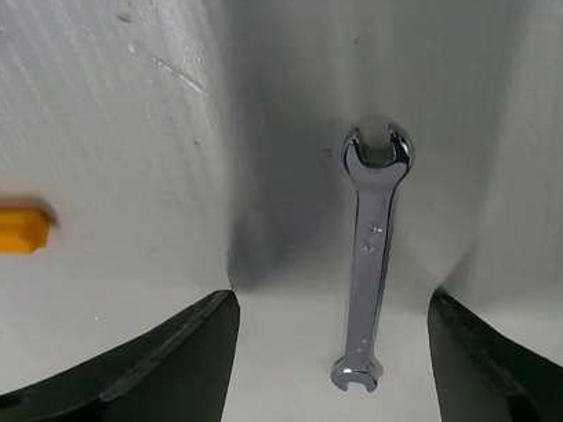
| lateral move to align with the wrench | Right 0.4 in |
